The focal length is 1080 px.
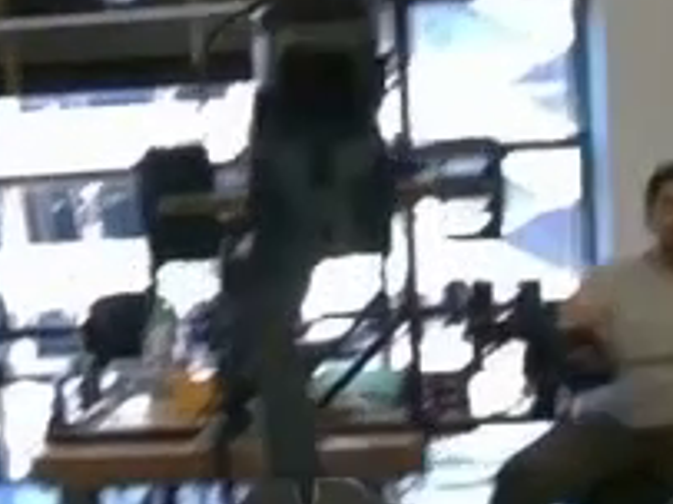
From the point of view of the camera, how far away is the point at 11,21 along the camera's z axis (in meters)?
4.68

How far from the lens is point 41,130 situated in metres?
4.63

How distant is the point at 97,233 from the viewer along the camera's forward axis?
459.2 cm

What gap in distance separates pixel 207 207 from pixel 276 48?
0.09m

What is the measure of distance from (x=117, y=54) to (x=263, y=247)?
14.197ft

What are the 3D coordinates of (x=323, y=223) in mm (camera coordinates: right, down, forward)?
(-7, -13, 508)

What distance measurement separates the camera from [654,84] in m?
4.42

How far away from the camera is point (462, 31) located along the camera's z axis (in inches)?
184.42

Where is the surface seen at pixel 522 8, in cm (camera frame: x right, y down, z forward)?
(75.8, -100.8, 469.4)

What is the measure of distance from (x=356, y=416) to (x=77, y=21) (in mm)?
2965

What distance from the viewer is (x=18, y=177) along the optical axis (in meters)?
4.60

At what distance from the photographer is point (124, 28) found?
15.385ft

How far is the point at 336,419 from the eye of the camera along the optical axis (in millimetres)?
2279

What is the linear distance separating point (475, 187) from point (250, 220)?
0.380 feet

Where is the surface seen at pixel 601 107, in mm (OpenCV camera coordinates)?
(1029, -559, 4433)

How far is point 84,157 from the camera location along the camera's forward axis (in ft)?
15.19
